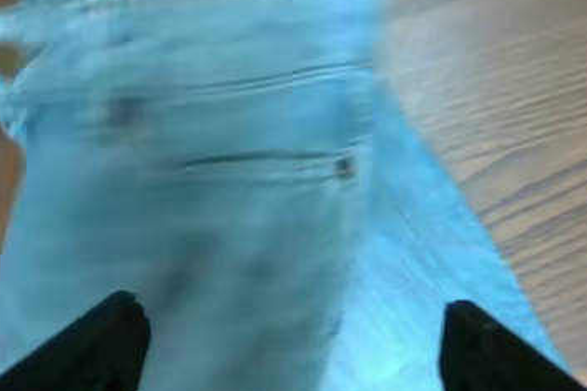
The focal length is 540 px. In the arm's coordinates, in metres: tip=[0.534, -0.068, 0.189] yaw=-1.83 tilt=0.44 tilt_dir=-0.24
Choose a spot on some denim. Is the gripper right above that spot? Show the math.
Denim: at (238, 193)
Going straight down, the gripper lands at: (295, 190)
Offset right in the picture ≈ -0.029 m
Offset up in the picture ≈ -0.001 m
Picture right, in the arm's axes = (cos(yaw), sin(yaw)) = (cos(-1.83), sin(-1.83)) = (-0.256, -0.967)
Picture up, in the arm's axes = (-sin(yaw), cos(yaw)) = (0.967, -0.256)
Move = offset right × picture right + offset up × picture up = -0.029 × (-0.256, -0.967) + (-0.001) × (0.967, -0.256) = (0.006, 0.028) m
Target = tip + move = (0.534, -0.068) + (0.006, 0.028) = (0.540, -0.040) m
Length of the move = √(0.006² + 0.028²) = 0.029 m
Lined up (within 0.02 m)? 0.029 ≥ 0.02, so no
